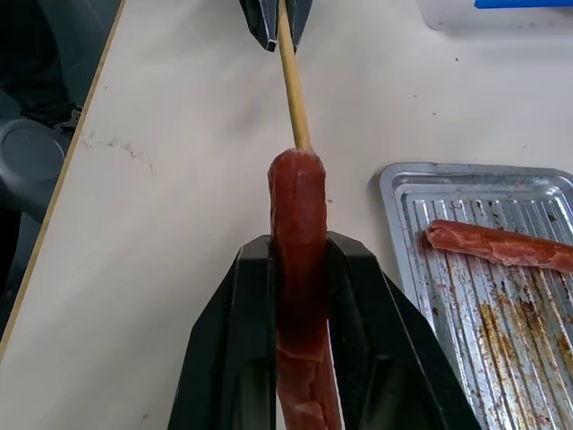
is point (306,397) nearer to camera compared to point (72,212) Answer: yes
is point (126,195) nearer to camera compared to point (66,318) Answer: no
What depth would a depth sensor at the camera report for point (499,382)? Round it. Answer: Measured from the camera, point (499,382) is 7 inches away.
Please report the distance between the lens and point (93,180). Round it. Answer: The image puts point (93,180) at a depth of 8 inches.
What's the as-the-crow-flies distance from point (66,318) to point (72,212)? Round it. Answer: The distance of point (66,318) from point (72,212) is about 2 inches.
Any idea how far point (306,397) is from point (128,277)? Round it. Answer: As the crow flies, point (306,397) to point (128,277) is 5 inches.
